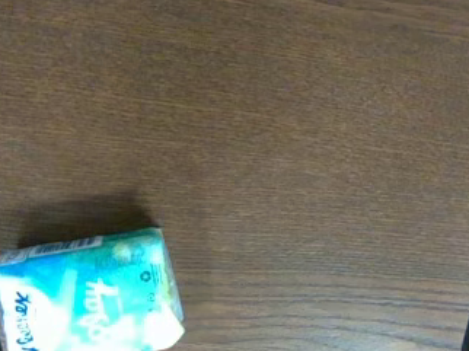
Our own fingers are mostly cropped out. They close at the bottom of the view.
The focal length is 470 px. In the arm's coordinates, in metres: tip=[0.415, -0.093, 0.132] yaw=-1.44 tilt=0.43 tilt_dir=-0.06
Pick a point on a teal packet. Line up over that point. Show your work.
Teal packet: pixel (86, 296)
Spot straight below the gripper: (210, 226)
Error right in the picture ≈ -0.054 m
Error up in the picture ≈ -0.025 m
Picture right, in the arm's axes = (cos(yaw), sin(yaw)) = (cos(-1.44), sin(-1.44)) = (0.130, -0.991)
Picture up, in the arm's axes = (-sin(yaw), cos(yaw)) = (0.991, 0.130)
Move = error right × picture right + error up × picture up = -0.054 × (0.130, -0.991) + (-0.025) × (0.991, 0.130) = (-0.032, 0.050) m
Goal = tip + move = (0.415, -0.093) + (-0.032, 0.050) = (0.383, -0.043) m
Length of the move = √((-0.032)² + 0.050²) = 0.059 m
Lined up before the move (within 0.02 m)? 0.059 ≥ 0.02, so no
